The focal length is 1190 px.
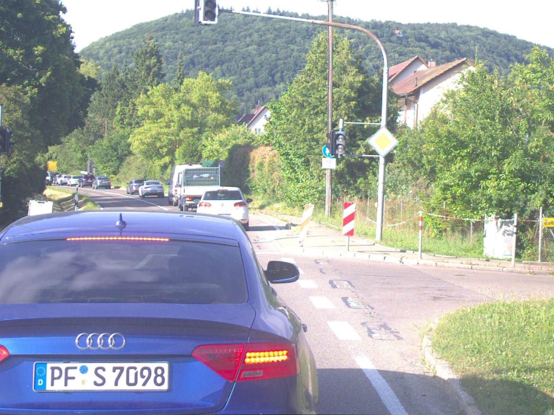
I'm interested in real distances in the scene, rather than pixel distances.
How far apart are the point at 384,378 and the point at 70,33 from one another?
209 ft

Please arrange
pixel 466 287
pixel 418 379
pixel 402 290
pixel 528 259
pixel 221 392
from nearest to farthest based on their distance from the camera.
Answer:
pixel 221 392
pixel 418 379
pixel 402 290
pixel 466 287
pixel 528 259

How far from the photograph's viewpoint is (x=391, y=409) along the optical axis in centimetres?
826

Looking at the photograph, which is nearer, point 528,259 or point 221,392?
point 221,392

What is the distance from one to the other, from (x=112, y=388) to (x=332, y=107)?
49.0 meters

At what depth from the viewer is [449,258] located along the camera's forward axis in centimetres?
2672

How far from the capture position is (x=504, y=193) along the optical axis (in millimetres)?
27164

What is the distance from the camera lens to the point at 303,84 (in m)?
57.0

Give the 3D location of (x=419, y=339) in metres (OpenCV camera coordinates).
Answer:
(1.47, 1.35, 12.23)

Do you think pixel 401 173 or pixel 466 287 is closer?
pixel 466 287

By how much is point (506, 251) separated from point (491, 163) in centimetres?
213

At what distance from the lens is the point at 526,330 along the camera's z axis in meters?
12.0

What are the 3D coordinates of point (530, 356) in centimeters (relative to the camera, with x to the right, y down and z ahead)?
(219, 128, 1028)

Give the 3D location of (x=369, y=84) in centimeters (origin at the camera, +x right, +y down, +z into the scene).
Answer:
(416, -547, 5319)

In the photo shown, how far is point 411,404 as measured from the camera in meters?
8.52

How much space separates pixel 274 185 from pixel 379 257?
154 feet

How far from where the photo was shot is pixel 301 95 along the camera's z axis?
5407 centimetres

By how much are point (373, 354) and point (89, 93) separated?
64.6 m

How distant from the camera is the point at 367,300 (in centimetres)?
1632

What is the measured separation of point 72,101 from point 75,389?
6826cm

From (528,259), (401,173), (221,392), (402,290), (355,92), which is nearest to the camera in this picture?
(221,392)

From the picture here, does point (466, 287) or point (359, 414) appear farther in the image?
point (466, 287)

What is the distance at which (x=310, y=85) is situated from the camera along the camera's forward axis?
2152 inches
